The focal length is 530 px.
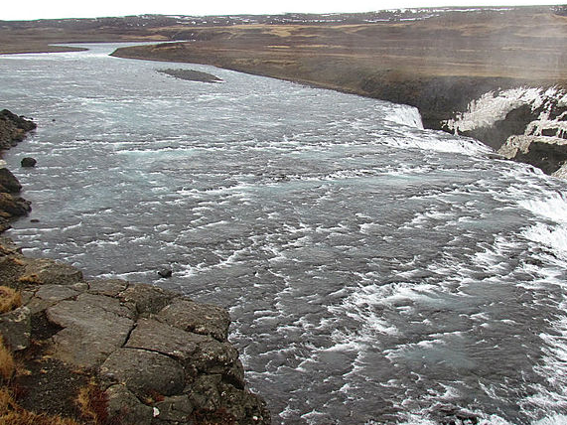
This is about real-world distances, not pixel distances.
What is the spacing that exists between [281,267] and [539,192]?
18.5m

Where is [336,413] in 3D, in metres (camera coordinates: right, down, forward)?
(1.32, 5.01, 12.78)

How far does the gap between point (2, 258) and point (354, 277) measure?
37.4ft

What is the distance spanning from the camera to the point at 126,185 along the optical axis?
3142 centimetres

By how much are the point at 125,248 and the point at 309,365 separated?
427 inches

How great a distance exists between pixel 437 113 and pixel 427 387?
145 feet

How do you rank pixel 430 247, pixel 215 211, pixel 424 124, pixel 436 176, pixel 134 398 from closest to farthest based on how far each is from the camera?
pixel 134 398 → pixel 430 247 → pixel 215 211 → pixel 436 176 → pixel 424 124

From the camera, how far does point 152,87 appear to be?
7072 centimetres

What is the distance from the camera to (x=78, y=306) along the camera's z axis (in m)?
12.7

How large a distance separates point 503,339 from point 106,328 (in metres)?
11.5

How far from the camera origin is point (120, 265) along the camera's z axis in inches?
808

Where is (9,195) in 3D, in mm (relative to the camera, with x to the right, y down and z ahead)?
(-13680, -811, 28106)

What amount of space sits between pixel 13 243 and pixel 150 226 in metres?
5.48

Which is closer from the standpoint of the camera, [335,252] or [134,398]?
[134,398]

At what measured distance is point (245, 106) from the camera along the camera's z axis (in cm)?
5775

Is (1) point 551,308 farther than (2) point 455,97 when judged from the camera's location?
No

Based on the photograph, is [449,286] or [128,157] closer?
[449,286]

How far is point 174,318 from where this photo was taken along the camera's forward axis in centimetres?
1298

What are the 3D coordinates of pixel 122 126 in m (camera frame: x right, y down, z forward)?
(-13.61, -7.27, 47.18)

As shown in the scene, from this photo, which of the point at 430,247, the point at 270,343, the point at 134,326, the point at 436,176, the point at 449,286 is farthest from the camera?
the point at 436,176

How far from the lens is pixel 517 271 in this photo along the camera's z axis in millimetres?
20242

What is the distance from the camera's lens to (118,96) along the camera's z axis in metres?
62.7

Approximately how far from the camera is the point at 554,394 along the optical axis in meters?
13.0
